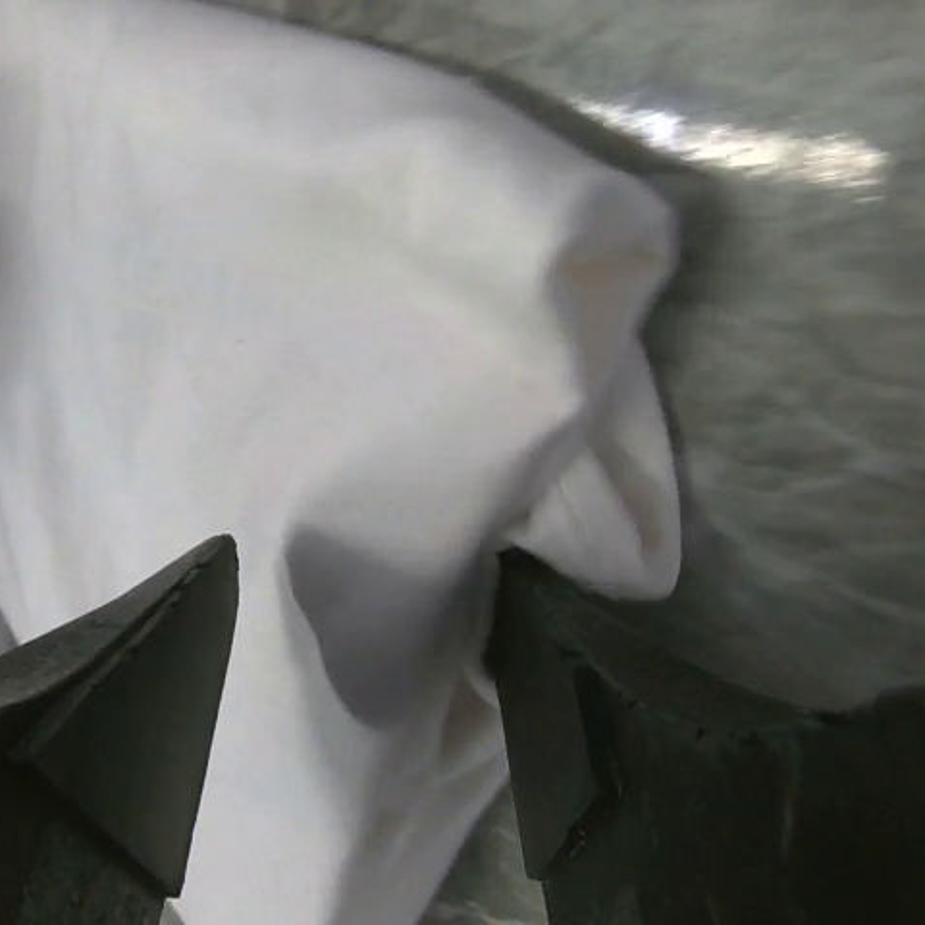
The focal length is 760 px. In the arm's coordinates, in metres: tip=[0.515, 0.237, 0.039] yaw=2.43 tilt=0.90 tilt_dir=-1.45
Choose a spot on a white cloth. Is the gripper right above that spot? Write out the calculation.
White cloth: pixel (266, 288)
Going straight down, the gripper lands at: (360, 552)
Error right in the picture: about -0.026 m
Error up in the picture: about 0.049 m
Picture right, in the arm's axes = (cos(yaw), sin(yaw)) = (cos(2.43), sin(2.43)) = (-0.757, 0.653)
Picture up, in the arm's axes = (-sin(yaw), cos(yaw)) = (-0.653, -0.757)
Move = error right * picture right + error up * picture up = -0.026 * (-0.757, 0.653) + 0.049 * (-0.653, -0.757) = (-0.012, -0.054) m
Target = tip + move = (0.515, 0.237) + (-0.012, -0.054) = (0.503, 0.183) m
Length of the move = sqrt((-0.012)^2 + (-0.054)^2) = 0.055 m
Lined up (within 0.02 m)? 0.055 >= 0.02, so no
